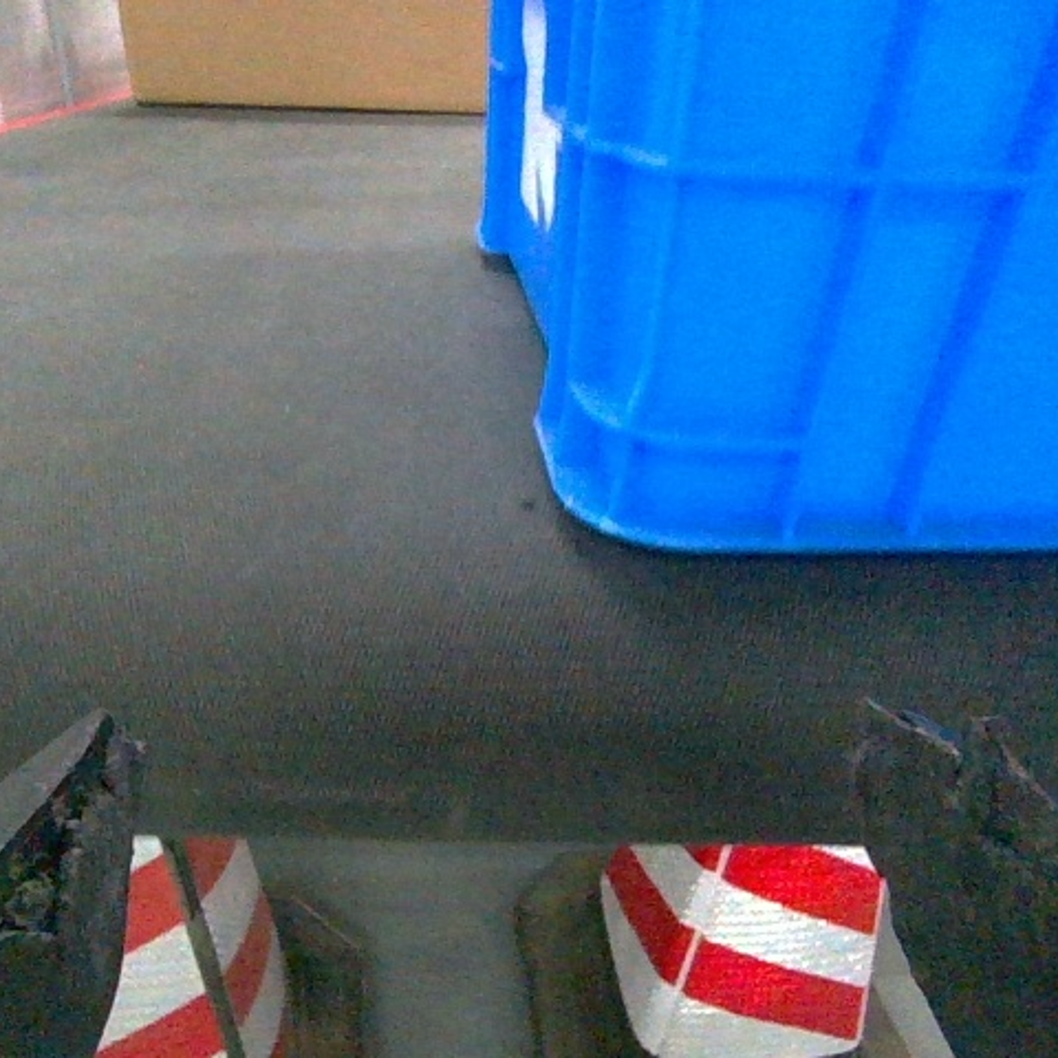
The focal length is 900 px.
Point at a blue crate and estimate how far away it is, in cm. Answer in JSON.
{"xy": [805, 232], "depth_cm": 17.1}
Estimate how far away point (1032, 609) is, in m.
0.207
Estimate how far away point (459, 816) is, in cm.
19.2
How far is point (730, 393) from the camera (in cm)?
19.4
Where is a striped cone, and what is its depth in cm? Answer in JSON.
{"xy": [743, 946], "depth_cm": 76.3}
